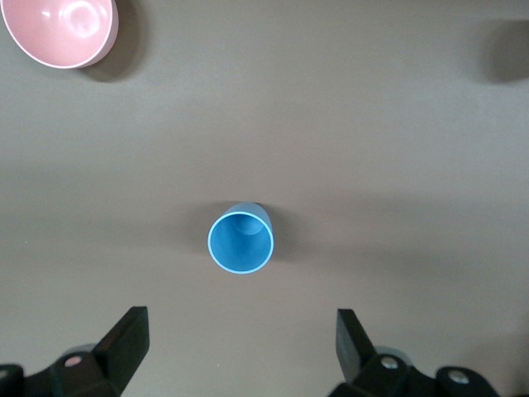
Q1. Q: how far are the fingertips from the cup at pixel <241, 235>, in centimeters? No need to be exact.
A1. The separation between the fingertips and the cup at pixel <241, 235> measures 32 cm.

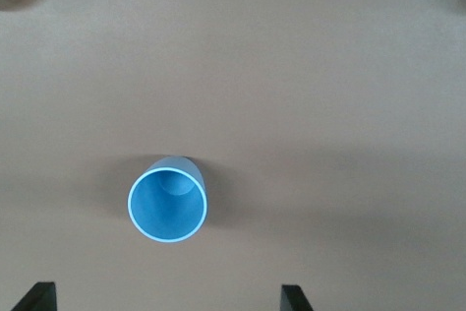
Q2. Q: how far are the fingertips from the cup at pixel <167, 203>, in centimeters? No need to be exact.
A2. The separation between the fingertips and the cup at pixel <167, 203> measures 30 cm.

